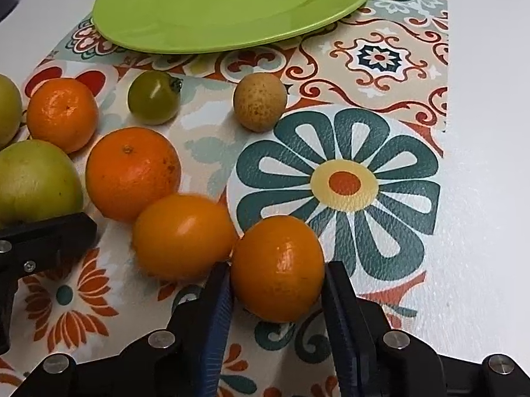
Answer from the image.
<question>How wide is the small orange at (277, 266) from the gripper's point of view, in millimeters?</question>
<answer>29 millimeters</answer>
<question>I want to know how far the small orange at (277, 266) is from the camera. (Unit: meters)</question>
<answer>0.104 meters</answer>
